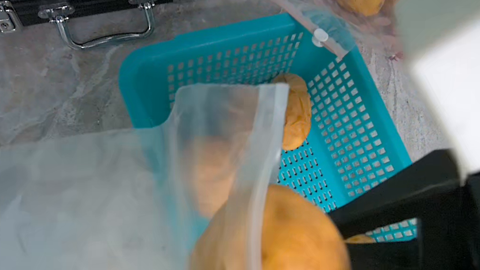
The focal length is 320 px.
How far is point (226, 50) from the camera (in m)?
0.34
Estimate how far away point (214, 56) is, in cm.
34.0
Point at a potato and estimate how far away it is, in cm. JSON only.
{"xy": [297, 124], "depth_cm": 40.1}
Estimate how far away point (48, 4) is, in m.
0.35
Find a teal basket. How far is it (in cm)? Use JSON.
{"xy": [351, 154], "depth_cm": 41.6}
